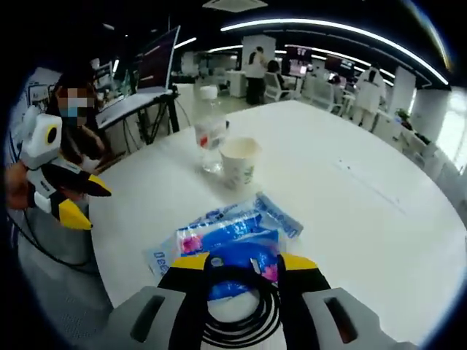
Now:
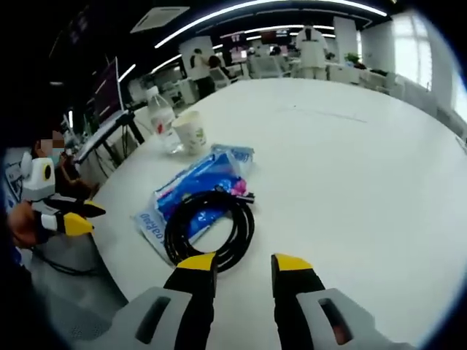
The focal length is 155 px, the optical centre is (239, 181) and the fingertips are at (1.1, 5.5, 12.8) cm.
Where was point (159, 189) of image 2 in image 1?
[183, 228]
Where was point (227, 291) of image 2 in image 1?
out of view
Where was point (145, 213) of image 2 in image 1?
[160, 251]
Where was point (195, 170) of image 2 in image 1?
[232, 225]
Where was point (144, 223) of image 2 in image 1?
[155, 262]
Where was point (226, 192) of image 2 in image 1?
[260, 274]
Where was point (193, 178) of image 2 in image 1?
[228, 236]
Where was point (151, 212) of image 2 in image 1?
[167, 251]
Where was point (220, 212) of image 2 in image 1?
[247, 288]
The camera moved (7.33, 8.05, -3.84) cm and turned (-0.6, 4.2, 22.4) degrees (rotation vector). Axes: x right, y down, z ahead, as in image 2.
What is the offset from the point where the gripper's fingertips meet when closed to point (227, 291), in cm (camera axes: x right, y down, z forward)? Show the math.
Same point in image 1: out of view, so can't triangulate
Depth ≈ 13.7 cm
Right of the camera ≈ -1.4 cm
Down from the camera ≈ 11.9 cm
From the fingertips = (right, down, depth) − fingertips = (-1.4, 11.9, 13.7) − (1.1, 5.5, 12.8) = (-2.5, 6.4, 0.9) cm
Between the fingers? no
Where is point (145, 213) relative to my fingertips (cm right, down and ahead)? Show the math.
Same point in image 1: (160, 251)
Lens distortion: too large to triangulate
Depth ≈ 21.4 cm
Right of the camera ≈ -15.3 cm
Down from the camera ≈ 5.1 cm
From the fingertips = (right, down, depth) − fingertips = (-15.3, 5.1, 21.4) − (1.1, 5.5, 12.8) = (-16.4, -0.4, 8.6) cm
Between the fingers? no
